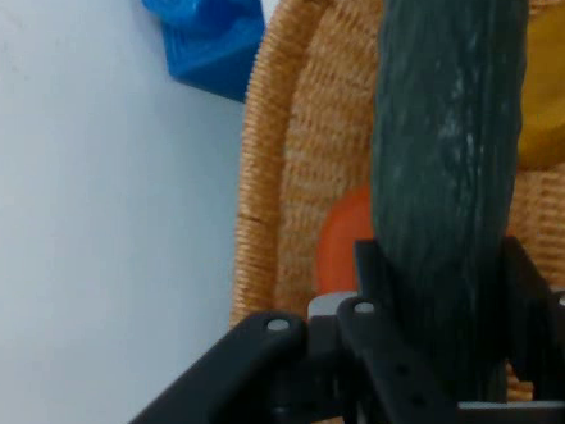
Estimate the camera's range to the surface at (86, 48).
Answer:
Approximately 20.4 in
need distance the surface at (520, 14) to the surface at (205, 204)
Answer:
Approximately 17.3 in
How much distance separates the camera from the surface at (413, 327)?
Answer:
Approximately 7.0 in
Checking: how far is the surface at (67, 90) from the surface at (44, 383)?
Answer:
Approximately 7.2 in
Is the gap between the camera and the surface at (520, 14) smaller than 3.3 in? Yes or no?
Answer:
No
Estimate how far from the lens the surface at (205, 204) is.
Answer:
Approximately 23.4 in
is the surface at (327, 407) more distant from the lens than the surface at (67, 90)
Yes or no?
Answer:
No
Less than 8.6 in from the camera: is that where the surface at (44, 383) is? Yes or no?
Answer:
No
